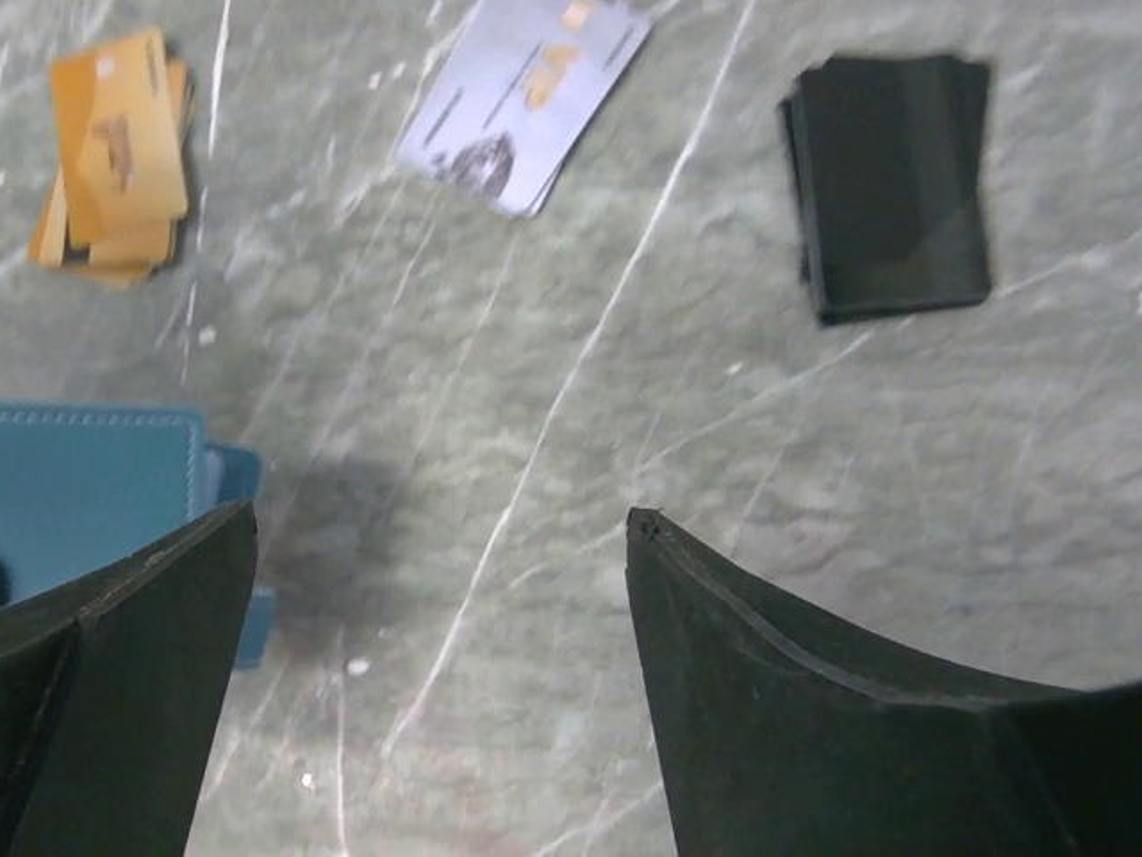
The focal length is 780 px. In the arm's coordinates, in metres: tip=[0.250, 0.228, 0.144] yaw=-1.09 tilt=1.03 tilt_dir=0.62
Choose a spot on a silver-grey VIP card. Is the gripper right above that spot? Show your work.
Silver-grey VIP card: pixel (543, 52)
Going straight down, the gripper lands at: (536, 527)
Offset right in the picture ≈ 0.006 m
Offset up in the picture ≈ 0.178 m
Picture right, in the arm's axes = (cos(yaw), sin(yaw)) = (cos(-1.09), sin(-1.09)) = (0.462, -0.887)
Picture up, in the arm's axes = (-sin(yaw), cos(yaw)) = (0.887, 0.462)
Move = offset right × picture right + offset up × picture up = 0.006 × (0.462, -0.887) + 0.178 × (0.887, 0.462) = (0.161, 0.077) m
New position = tip + move = (0.250, 0.228) + (0.161, 0.077) = (0.411, 0.305) m
Distance to move = √(0.161² + 0.077²) = 0.178 m
Lined up (within 0.02 m)? 0.178 ≥ 0.02, so no
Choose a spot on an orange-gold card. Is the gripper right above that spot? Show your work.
Orange-gold card: pixel (113, 99)
Going straight down, the gripper lands at: (536, 527)
Offset right in the picture ≈ -0.174 m
Offset up in the picture ≈ 0.179 m
Picture right, in the arm's axes = (cos(yaw), sin(yaw)) = (cos(-1.09), sin(-1.09)) = (0.462, -0.887)
Picture up, in the arm's axes = (-sin(yaw), cos(yaw)) = (0.887, 0.462)
Move = offset right × picture right + offset up × picture up = -0.174 × (0.462, -0.887) + 0.179 × (0.887, 0.462) = (0.078, 0.237) m
New position = tip + move = (0.250, 0.228) + (0.078, 0.237) = (0.328, 0.465) m
Distance to move = √(0.078² + 0.237²) = 0.250 m
Lined up (within 0.02 m)? 0.250 ≥ 0.02, so no
